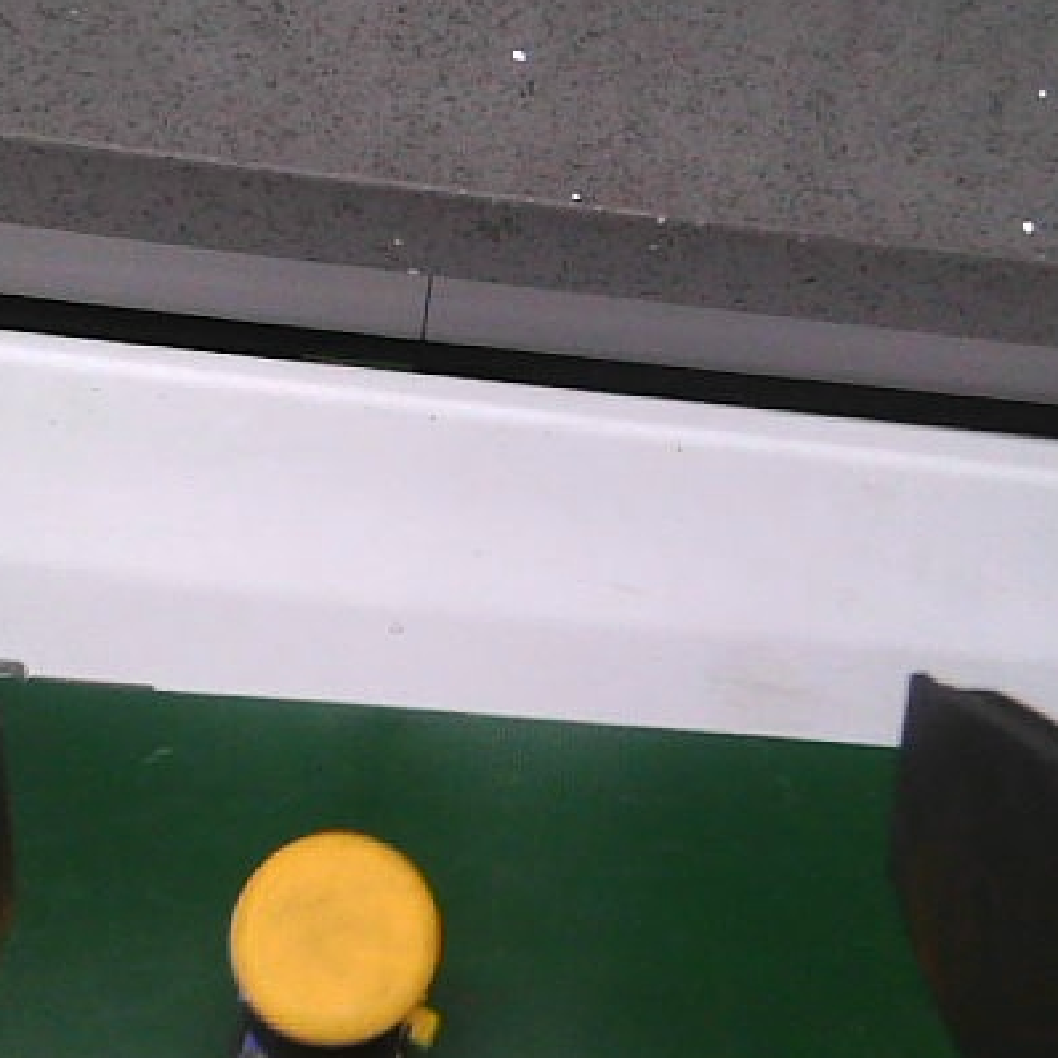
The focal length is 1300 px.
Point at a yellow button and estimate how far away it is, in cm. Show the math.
Location: (333, 921)
Edges: (336, 833), (336, 1043)
Apparent size = 1043 - 833 = 210 px
Actual size: about 3.9 cm
Distance = focal length * actual size / apparent size = 1300 * 3.9 / 210 = 24.1 cm
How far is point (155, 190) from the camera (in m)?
0.438
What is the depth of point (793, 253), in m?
0.442
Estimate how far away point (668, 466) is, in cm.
49.4
